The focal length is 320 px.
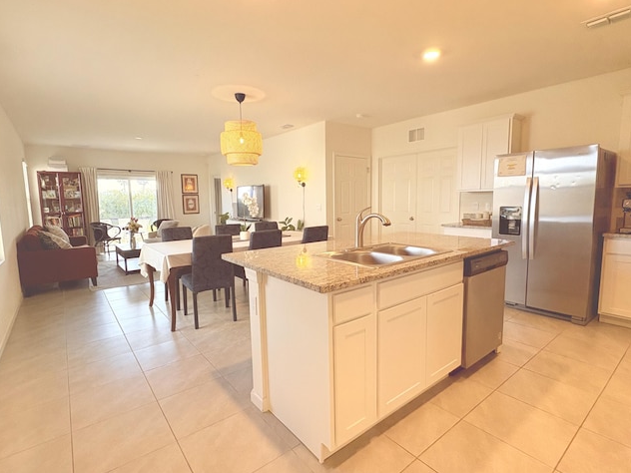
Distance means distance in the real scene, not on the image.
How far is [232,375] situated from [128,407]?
0.66 metres

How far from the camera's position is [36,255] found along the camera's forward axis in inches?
171

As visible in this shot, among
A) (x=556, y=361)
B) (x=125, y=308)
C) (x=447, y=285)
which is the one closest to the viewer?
(x=447, y=285)

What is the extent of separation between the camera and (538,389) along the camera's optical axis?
2.14m

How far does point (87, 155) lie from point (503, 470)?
391 inches

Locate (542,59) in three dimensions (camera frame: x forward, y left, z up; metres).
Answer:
(3.01, -2.11, 1.65)

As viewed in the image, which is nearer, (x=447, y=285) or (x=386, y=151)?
(x=447, y=285)

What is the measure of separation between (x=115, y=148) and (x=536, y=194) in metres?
8.95

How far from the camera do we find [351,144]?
5.73 metres

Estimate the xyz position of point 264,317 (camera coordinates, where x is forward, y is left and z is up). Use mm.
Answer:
(1880, 297, -470)

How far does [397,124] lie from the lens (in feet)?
18.0

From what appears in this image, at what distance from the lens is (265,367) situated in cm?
193

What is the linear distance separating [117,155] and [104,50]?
681cm

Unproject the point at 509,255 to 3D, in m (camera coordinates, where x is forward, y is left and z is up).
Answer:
(3.58, -2.14, -0.21)

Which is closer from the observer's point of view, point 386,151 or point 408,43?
point 408,43

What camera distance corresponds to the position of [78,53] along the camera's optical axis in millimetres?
2782

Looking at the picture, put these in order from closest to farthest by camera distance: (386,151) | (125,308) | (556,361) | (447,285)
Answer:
(447,285), (556,361), (125,308), (386,151)

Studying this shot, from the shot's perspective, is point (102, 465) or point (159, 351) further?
point (159, 351)

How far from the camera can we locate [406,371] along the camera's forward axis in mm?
1848

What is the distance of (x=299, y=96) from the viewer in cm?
403

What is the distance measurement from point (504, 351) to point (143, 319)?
3498 millimetres

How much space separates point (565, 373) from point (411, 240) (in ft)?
4.65

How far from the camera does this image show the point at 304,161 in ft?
19.6
